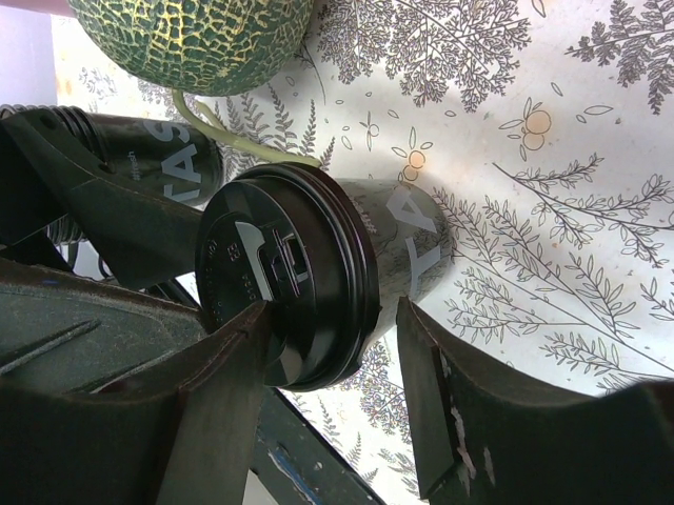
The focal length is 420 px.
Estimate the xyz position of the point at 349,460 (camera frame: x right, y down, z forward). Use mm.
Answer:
(9, 155, 314)

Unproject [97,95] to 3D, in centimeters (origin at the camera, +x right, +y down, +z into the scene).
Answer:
(-27.0, -18.2, 46.1)

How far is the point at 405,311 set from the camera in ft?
0.437

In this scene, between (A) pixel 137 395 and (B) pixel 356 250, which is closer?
(A) pixel 137 395

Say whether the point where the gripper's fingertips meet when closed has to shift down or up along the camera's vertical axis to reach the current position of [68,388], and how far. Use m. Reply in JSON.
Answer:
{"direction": "down", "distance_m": 0.027}

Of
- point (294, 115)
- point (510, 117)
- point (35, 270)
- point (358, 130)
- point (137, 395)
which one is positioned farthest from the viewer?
point (294, 115)

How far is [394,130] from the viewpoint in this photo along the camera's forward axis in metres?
0.221

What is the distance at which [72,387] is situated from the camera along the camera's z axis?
0.142 metres

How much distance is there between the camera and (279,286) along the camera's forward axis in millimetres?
142

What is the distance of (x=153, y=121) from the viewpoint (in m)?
0.295

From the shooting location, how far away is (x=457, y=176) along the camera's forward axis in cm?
20.4

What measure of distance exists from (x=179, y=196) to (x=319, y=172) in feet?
0.619

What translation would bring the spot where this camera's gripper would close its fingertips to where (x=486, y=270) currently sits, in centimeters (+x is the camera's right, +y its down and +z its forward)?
(7.5, -1.2, 5.6)

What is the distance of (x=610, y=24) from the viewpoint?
0.150m

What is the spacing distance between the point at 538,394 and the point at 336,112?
0.209 meters

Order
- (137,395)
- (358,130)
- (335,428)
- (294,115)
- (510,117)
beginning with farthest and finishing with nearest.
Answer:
1. (335,428)
2. (294,115)
3. (358,130)
4. (510,117)
5. (137,395)

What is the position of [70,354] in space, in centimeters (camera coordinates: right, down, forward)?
(-9.0, 3.3, 13.8)

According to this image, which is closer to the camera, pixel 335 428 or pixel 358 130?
pixel 358 130

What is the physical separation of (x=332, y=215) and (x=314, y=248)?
0.013m

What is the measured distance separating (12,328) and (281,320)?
3.41 inches

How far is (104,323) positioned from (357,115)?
0.549 ft

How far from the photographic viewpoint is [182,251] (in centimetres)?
20.9

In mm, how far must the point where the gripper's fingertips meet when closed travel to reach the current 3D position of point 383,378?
137

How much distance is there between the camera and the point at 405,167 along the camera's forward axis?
0.726ft

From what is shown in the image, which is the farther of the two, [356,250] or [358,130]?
[358,130]

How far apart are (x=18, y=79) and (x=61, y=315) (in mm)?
598

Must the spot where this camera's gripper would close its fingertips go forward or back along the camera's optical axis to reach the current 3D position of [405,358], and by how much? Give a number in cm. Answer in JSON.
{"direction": "back", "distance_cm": 2.0}
